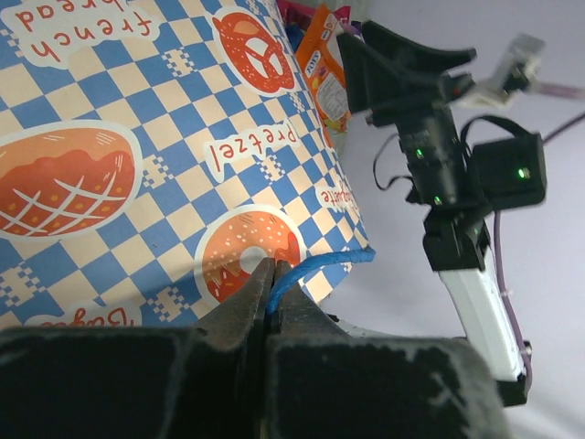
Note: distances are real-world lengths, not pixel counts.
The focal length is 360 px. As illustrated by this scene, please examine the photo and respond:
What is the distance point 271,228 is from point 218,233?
26 millimetres

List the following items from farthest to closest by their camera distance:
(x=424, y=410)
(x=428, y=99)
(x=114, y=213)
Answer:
(x=428, y=99) > (x=114, y=213) > (x=424, y=410)

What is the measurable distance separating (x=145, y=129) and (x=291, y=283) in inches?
3.66

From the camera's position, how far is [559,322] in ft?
2.402

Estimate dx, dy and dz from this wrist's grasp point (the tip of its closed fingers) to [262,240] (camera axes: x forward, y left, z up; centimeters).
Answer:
(1.8, 1.5, 1.0)

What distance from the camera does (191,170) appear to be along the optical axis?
0.514 feet

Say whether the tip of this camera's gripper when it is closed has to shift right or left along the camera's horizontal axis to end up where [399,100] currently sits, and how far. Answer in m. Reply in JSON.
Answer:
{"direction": "right", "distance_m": 0.104}

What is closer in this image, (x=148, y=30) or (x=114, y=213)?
(x=114, y=213)

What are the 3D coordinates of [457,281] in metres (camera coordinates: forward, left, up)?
(0.433, -0.202, -0.072)

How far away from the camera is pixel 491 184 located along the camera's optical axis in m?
0.366

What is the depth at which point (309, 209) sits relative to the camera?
0.188 metres

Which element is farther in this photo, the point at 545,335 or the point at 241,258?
the point at 545,335

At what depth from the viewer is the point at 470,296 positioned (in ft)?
1.428

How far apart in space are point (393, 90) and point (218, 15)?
0.713 ft

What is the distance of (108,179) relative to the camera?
0.142m

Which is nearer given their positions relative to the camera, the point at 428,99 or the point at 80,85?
the point at 80,85

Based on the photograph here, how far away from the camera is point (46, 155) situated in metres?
0.135

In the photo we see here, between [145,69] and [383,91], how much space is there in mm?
261

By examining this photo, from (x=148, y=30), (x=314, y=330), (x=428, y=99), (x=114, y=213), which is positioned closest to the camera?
(x=314, y=330)

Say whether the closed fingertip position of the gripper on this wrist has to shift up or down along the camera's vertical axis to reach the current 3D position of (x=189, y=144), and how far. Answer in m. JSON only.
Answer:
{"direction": "up", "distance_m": 0.053}

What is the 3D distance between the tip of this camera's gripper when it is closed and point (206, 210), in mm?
46

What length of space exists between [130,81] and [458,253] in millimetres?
374

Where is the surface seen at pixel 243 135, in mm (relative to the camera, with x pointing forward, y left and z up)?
(173, 23, 42)

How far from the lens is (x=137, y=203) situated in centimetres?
14.6

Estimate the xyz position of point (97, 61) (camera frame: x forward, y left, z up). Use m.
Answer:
(0.149, 0.082, 0.068)

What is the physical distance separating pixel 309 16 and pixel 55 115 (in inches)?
19.53

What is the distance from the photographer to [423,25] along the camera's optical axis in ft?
2.620
